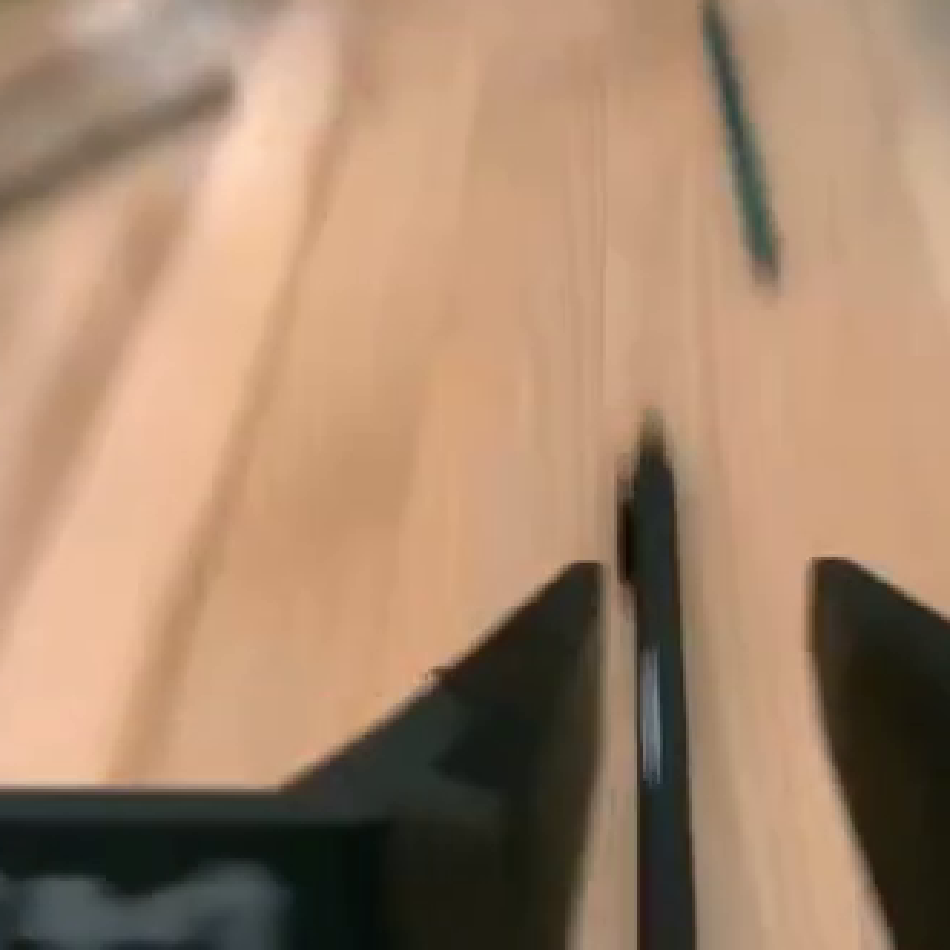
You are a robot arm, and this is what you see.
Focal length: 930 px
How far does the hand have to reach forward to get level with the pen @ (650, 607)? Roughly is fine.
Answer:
7 cm
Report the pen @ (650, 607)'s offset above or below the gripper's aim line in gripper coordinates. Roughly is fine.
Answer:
down 4 cm
